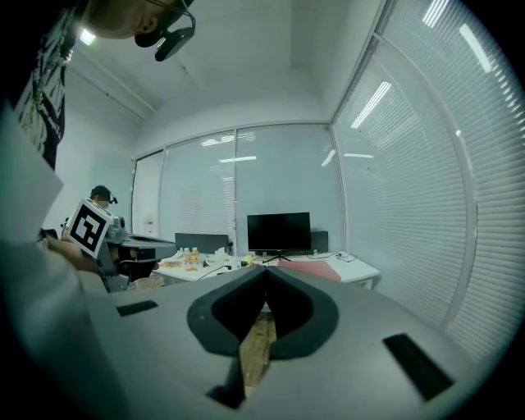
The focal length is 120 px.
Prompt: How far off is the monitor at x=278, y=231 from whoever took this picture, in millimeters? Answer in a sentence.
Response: The distance from the camera to the monitor at x=278, y=231 is 1175 mm.

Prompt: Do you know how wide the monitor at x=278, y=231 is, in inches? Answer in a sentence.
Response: Measured across, the monitor at x=278, y=231 comes to 13.8 in.

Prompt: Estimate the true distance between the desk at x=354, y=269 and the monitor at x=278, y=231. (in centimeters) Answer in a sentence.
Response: Going straight from the desk at x=354, y=269 to the monitor at x=278, y=231 covers 73.6 cm.

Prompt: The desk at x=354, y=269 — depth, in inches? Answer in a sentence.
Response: The desk at x=354, y=269 is at a depth of 31.3 in.

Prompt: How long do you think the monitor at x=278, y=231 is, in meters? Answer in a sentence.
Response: Measured along its longest side, the monitor at x=278, y=231 is about 0.607 m.

